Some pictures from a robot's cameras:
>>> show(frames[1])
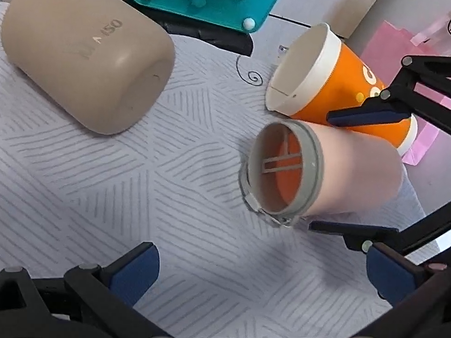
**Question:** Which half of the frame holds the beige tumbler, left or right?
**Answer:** left

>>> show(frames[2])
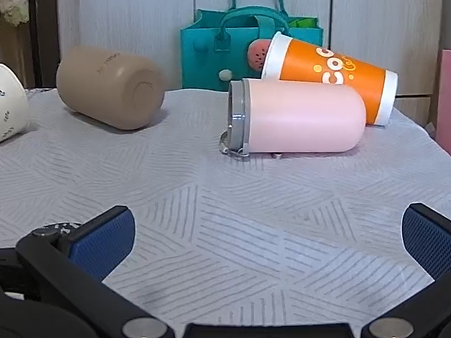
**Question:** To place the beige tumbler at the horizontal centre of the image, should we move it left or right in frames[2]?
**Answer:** right

